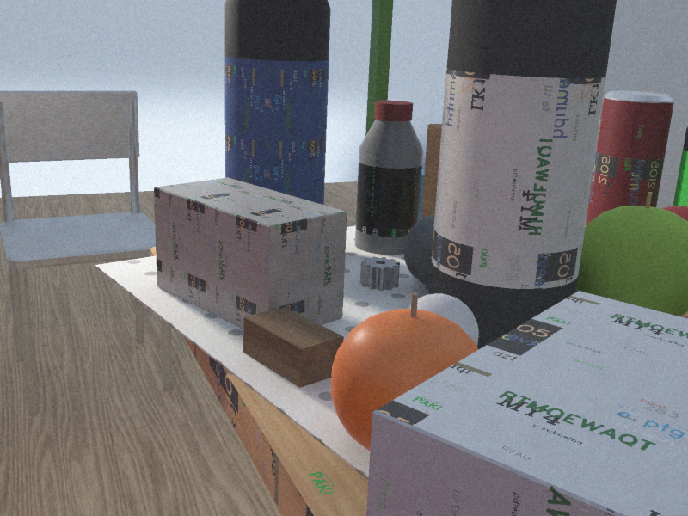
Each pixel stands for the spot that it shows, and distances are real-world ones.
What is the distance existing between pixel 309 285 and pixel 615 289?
0.183 m

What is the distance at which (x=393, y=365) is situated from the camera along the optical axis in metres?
0.300

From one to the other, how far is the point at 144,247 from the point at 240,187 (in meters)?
1.702

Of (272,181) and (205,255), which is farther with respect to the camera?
(272,181)

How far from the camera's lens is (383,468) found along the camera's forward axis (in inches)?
9.68

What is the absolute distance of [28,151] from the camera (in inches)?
90.69

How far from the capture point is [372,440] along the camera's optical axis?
24.6 centimetres

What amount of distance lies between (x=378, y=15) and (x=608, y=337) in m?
2.321

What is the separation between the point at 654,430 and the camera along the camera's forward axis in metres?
0.239

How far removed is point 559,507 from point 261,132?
0.388 m

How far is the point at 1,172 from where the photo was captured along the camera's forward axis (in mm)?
2277

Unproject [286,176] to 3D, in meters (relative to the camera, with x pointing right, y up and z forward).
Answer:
(-0.041, 0.059, 0.553)

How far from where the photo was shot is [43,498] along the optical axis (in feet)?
5.841

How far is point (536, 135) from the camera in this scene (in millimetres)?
401

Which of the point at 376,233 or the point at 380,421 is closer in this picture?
the point at 380,421

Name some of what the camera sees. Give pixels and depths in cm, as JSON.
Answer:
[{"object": "bottle", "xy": [388, 180], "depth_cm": 59.8}, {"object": "gear", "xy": [379, 273], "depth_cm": 53.1}, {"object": "box", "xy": [249, 250], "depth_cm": 43.7}, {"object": "block", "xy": [291, 345], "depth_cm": 38.8}]

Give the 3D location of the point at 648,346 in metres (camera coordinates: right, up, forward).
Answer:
(0.121, -0.035, 0.303)

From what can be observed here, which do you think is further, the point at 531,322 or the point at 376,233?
the point at 376,233
